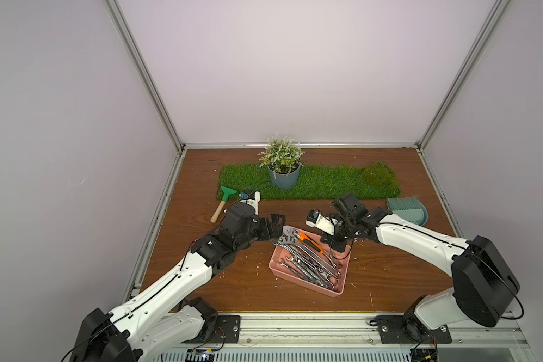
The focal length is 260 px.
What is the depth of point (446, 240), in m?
0.49
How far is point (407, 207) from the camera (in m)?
1.00
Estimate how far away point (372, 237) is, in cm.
62.9
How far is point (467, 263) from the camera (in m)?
0.44
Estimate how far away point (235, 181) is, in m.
1.09
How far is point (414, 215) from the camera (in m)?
0.98
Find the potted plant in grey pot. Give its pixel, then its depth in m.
(282, 155), 0.947 m
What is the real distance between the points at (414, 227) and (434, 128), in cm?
77.3
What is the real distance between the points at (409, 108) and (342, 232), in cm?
68.0
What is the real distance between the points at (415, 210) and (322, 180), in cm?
37.9
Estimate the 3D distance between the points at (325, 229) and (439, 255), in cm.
33.5
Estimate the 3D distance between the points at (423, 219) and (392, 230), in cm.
48.9
